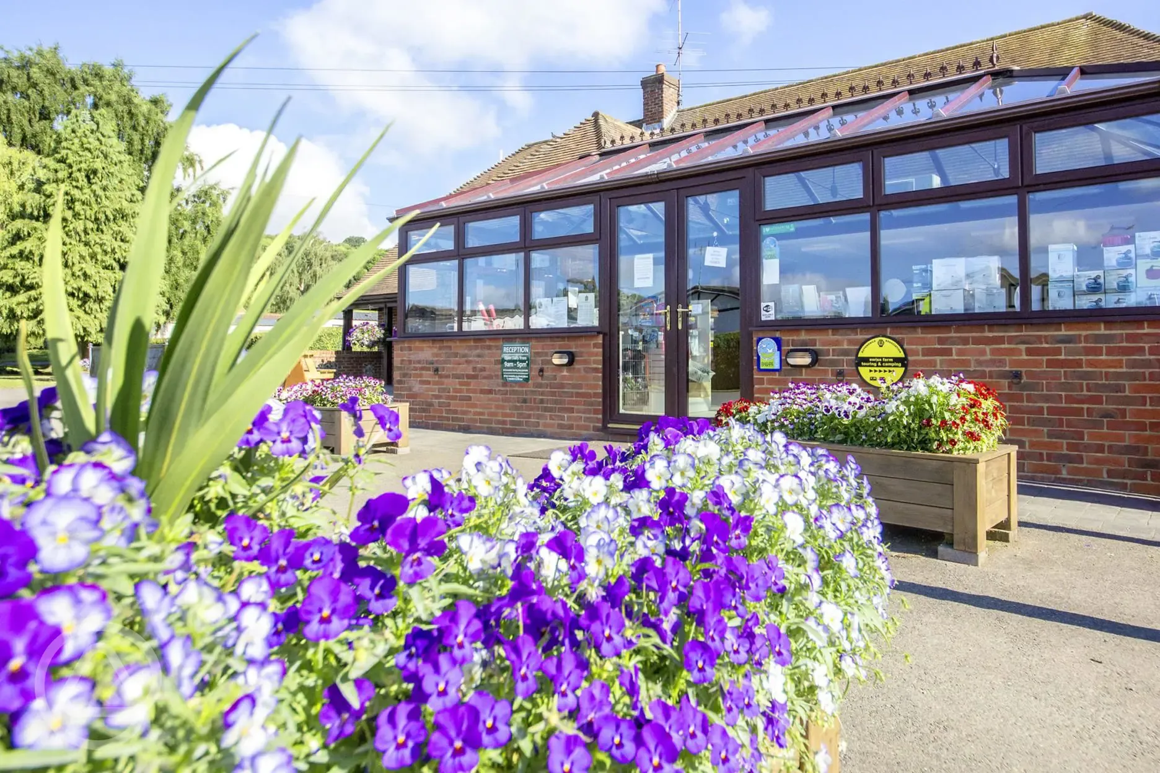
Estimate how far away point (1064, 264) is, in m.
5.45
